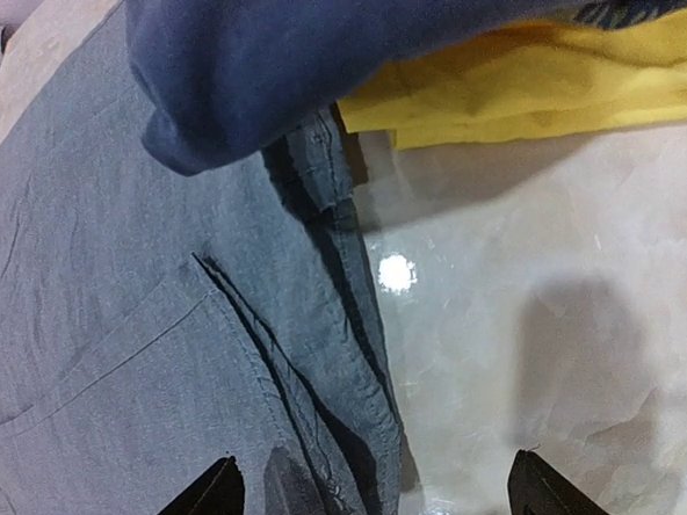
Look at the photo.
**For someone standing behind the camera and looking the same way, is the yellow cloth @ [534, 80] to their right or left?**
right

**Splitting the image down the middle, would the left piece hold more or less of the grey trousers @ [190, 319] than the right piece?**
more

